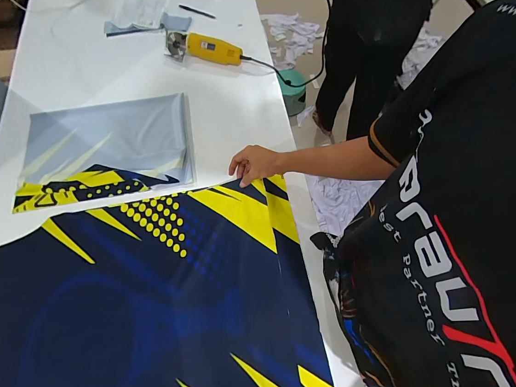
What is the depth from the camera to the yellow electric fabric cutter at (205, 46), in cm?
85.9
